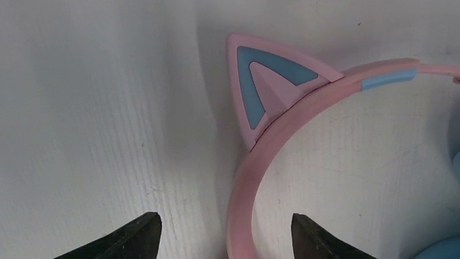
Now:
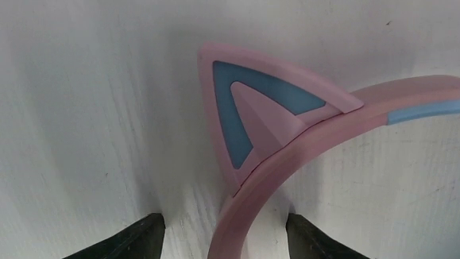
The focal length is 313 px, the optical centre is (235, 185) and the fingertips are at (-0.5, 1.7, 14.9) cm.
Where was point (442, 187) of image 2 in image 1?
[407, 151]
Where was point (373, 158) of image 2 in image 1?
[353, 128]
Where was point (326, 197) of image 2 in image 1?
[318, 161]
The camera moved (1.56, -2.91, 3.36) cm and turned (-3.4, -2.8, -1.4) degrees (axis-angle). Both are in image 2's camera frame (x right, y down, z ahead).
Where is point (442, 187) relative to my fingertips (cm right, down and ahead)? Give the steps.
Match in image 1: (407, 151)
Lens distortion: small
Without the rotation = (407, 151) rotated by (3.4, 2.8, 1.4) degrees = (430, 135)
Parallax in y = 135 - 187 = -52 px
Pixels from centre = 135 - 185 = -50 px
Depth = (focal length * move down - pixels from centre * move ahead) / parallax = (313 * (-2.91) - (-50) * 3.36) / (-52) = (-910.83 - (-168)) / (-52) = -742.83 / (-52) = 14.3 cm
Right of the camera = (x - centre x) * depth / focal length = (442 - 235) * 14.3 / 313 = 9.5 cm
Down from the camera = (y - centre y) * depth / focal length = (187 - 185) * 14.3 / 313 = 0.1 cm
From the fingertips = (right, down, depth) - fingertips = (9.5, 0.1, 14.3) - (-0.5, 1.7, 14.9) = (10.0, -1.6, -0.6) cm
Between the fingers? no
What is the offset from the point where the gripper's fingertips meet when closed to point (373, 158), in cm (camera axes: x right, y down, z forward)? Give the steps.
Match in image 1: (353, 128)
Lens distortion: small
Without the rotation = (353, 128) rotated by (3.4, 2.8, 1.4) degrees = (374, 110)
Parallax in y = 110 - 158 = -48 px
Pixels from centre = 110 - 185 = -75 px
Depth = (focal length * move down - pixels from centre * move ahead) / parallax = (313 * (-2.91) - (-75) * 3.36) / (-48) = (-910.83 - (-252)) / (-48) = -658.83 / (-48) = 13.7 cm
Right of the camera = (x - centre x) * depth / focal length = (373 - 235) * 13.7 / 313 = 6.0 cm
Down from the camera = (y - centre y) * depth / focal length = (158 - 185) * 13.7 / 313 = -1.2 cm
From the fingertips = (right, down, depth) - fingertips = (6.0, -1.2, 13.7) - (-0.5, 1.7, 14.9) = (6.5, -2.9, -1.2) cm
Between the fingers? no
